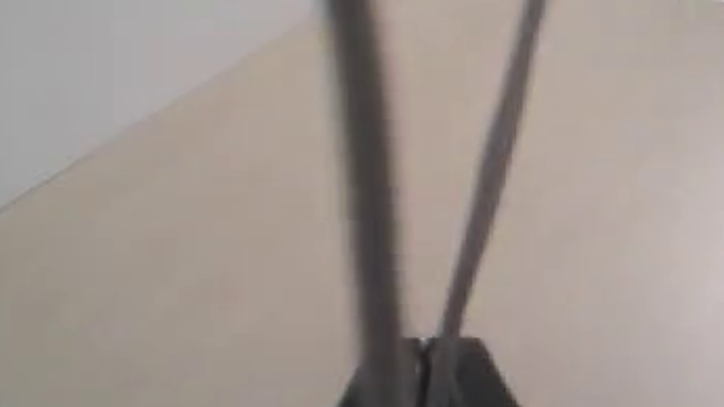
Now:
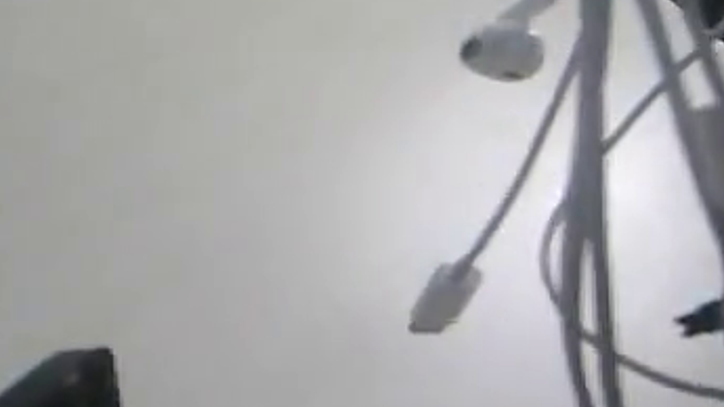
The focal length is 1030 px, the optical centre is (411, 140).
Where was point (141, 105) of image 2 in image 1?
out of view
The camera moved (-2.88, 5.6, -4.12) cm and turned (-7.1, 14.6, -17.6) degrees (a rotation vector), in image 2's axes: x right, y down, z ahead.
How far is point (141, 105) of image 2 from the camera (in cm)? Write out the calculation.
Match in image 1: out of view, so can't triangulate
Depth ≈ 51.0 cm
